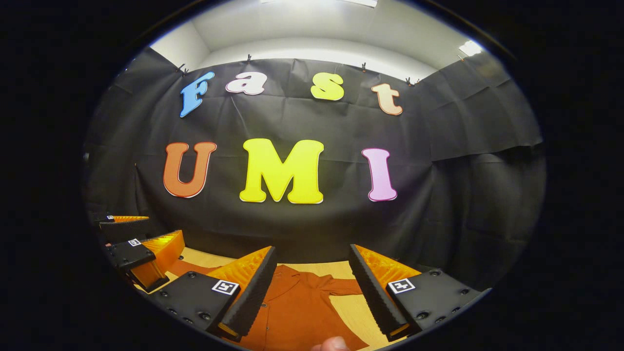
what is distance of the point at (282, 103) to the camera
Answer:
0.725 m.
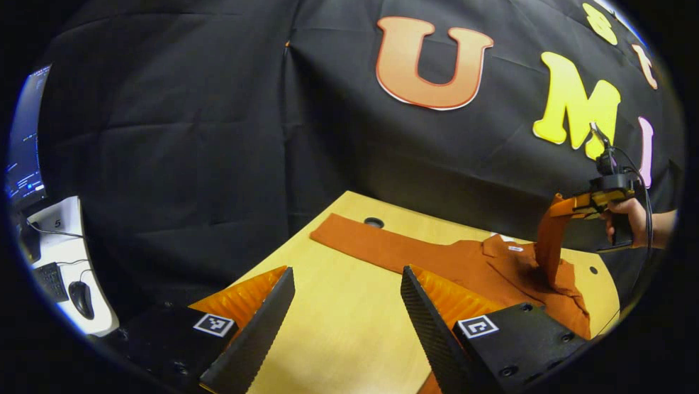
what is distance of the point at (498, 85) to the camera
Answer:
0.399 m.
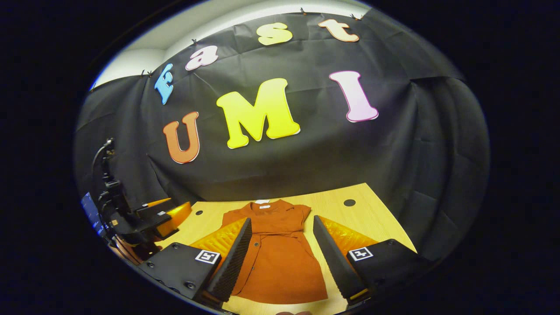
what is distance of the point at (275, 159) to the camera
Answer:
0.666 m.
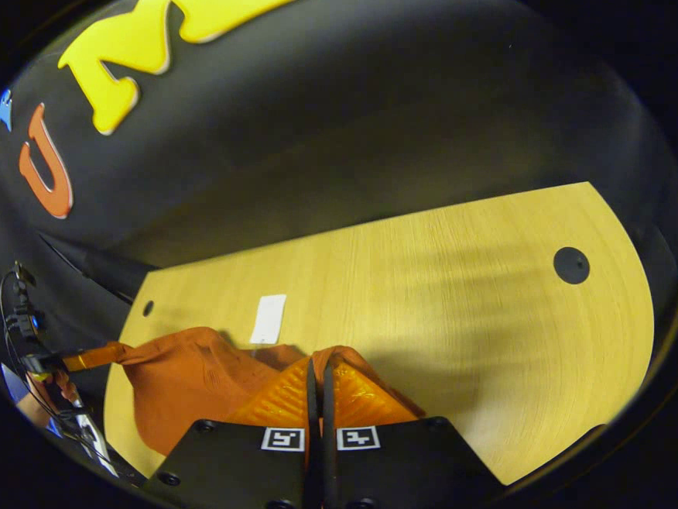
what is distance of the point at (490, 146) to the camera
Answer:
0.233 m.
